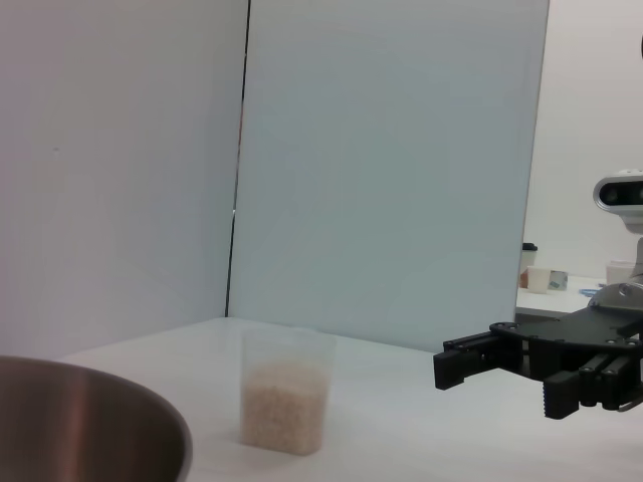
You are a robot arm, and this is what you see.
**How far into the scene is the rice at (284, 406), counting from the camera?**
42.6 cm

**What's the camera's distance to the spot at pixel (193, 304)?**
82.4 cm

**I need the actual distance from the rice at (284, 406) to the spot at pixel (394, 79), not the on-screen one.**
51.0 cm

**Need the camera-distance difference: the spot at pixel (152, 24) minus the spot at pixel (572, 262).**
-130.9 cm

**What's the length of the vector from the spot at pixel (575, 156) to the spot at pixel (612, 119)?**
15.2 cm

